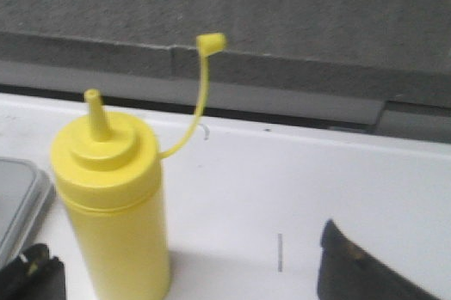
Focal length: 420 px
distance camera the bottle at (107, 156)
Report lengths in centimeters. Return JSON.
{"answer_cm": 21.8}
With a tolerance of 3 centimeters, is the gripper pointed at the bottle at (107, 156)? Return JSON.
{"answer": false}
